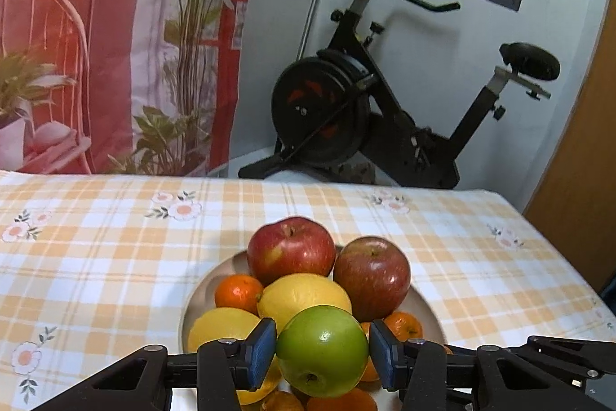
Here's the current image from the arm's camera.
How far does the camera sit from the exercise bike at (323, 119)?
A: 1.271 metres
B: 1.962 metres
A
I need the actual distance from the exercise bike at (323, 119) to the plate at (201, 298), not the on-screen one.
A: 1.174 metres
B: 2.172 metres
A
How far away from the viewer does the yellow checked cloth at (84, 271) sit?
A: 0.030 metres
B: 0.252 metres
C: 0.124 metres
D: 0.061 metres
B
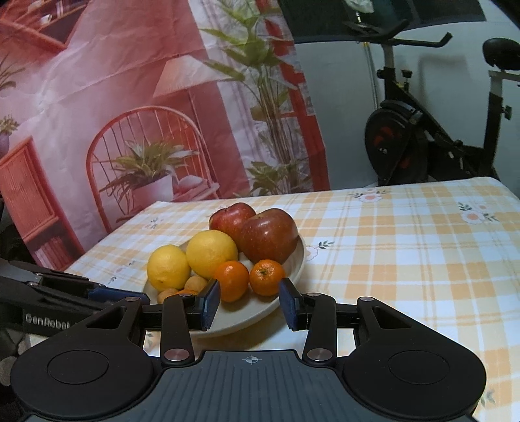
How far does the camera sit from the brownish fruit at (269, 235)?
A: 0.560 metres
B: 0.158 metres
C: 0.367 metres
D: 0.241 metres
D
I need the actual distance from the exercise bike at (409, 148) to the brownish fruit at (269, 235), not the on-screen one.
A: 1.126 metres
B: 1.748 metres
C: 2.713 metres
D: 4.213 metres
A
How far away from the viewer does the orange at (266, 274) sit?
A: 0.222 metres
B: 0.106 metres
A
